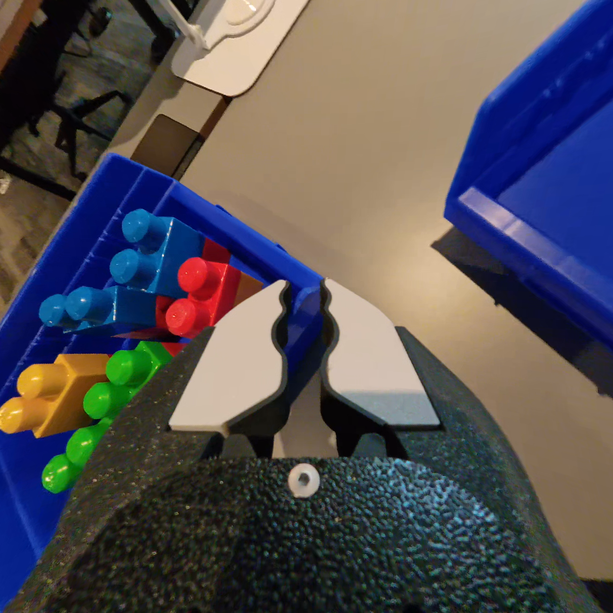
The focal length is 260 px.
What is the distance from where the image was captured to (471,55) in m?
0.225

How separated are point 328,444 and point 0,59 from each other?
1.593m

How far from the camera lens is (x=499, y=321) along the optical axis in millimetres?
185

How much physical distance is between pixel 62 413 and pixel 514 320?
0.361m

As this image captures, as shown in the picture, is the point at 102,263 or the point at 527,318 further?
the point at 102,263

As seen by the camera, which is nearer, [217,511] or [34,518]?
[217,511]

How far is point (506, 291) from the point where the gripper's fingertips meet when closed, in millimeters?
151

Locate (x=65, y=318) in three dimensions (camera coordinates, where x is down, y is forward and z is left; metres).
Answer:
(0.010, 0.207, 0.194)

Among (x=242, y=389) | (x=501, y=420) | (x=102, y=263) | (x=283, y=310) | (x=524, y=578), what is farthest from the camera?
(x=102, y=263)

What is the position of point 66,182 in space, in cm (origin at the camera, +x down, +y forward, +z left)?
(-91.8, 190.7, 178.2)

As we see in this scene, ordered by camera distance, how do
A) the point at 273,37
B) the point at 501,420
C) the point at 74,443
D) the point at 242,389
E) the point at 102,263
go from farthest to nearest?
the point at 273,37 → the point at 102,263 → the point at 74,443 → the point at 501,420 → the point at 242,389

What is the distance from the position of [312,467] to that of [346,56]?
0.370m

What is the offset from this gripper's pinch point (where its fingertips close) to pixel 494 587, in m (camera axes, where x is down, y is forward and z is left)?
(0.052, -0.106, -0.028)

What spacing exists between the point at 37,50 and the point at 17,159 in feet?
5.869

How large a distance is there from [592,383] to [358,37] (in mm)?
370

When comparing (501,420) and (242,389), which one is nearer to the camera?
(242,389)

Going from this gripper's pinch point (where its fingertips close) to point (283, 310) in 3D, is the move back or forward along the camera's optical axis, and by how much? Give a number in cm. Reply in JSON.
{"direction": "back", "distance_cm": 4.0}

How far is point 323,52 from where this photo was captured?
0.926ft

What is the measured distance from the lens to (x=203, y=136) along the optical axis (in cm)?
33.4

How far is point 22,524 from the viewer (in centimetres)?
20.0

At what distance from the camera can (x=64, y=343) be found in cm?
25.4

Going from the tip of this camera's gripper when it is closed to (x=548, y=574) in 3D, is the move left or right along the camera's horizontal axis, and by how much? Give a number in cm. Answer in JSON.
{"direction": "right", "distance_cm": 4.0}

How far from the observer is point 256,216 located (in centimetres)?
27.5

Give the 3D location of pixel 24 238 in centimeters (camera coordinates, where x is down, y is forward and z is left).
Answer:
(-52.7, 198.1, 217.2)

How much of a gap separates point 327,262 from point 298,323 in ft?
0.306

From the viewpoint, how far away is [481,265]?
0.639 feet

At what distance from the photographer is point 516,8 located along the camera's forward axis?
219 mm
